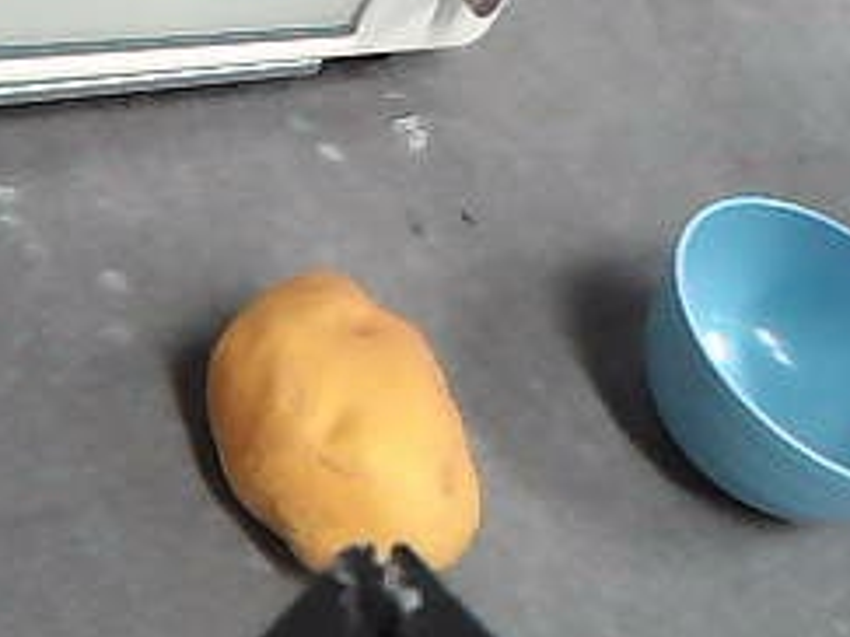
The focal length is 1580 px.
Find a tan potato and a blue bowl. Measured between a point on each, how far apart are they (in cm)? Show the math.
Tan potato: at (337, 432), depth ≈ 42.1 cm
Blue bowl: at (813, 379), depth ≈ 57.1 cm
Gap in the image plane ≈ 16.8 cm
Depth gap = 57.1 - 42.1 = 15.0 cm
Total distance = sqrt(gap in the image plane^2 + depth gap^2) = sqrt(16.8^2 + 15.0^2) = 22.5 cm
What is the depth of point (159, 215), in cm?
50.7
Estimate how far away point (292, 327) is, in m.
0.439
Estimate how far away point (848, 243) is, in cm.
56.6
